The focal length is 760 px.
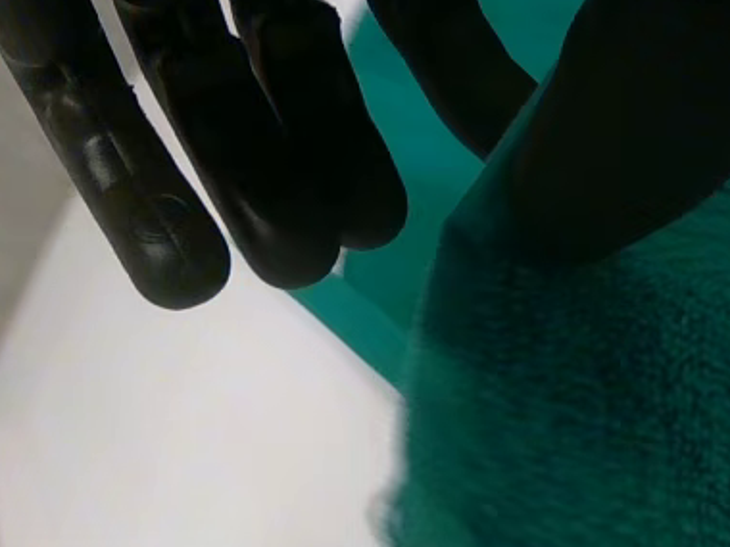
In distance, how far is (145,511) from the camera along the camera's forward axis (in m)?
0.42

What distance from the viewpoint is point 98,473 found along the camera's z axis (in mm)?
470

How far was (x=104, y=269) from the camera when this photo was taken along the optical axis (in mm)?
575

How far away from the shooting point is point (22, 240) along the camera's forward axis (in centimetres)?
66.7

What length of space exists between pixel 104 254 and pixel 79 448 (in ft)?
0.51

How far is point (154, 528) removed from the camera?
0.41 meters

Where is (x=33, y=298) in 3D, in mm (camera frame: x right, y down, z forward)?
(-289, 22, 659)

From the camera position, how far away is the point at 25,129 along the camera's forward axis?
0.64 metres

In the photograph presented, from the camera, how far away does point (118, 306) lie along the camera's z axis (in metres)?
0.54

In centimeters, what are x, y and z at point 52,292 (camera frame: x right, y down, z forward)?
(-26.0, 1.6, 63.0)

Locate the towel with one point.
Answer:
[682,463]

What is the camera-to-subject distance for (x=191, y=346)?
45.5 centimetres
